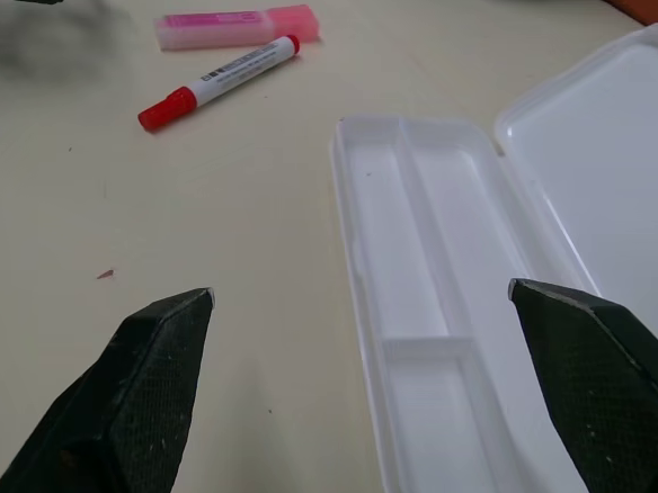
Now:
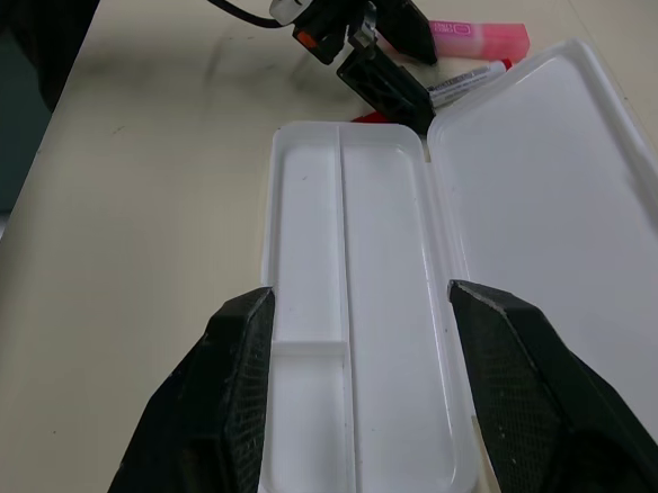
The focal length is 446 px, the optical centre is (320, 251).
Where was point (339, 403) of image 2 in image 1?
hidden
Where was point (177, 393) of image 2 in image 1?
on the gripper
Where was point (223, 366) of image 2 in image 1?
on the gripper
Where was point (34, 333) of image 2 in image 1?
out of view
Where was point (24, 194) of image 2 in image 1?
out of view
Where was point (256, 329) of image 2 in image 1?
on the gripper
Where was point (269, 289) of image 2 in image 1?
on the gripper
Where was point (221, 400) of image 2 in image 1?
on the gripper
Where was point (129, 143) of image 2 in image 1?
out of view
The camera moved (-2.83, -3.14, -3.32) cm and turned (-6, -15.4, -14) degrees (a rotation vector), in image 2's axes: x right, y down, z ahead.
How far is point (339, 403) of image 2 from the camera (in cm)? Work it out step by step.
Same point in image 1: hidden, so can't triangulate
Depth ≈ 19.3 cm
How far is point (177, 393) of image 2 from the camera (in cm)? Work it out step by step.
Same point in image 1: it moves with the camera, so can't triangulate
Depth ≈ 6.5 cm
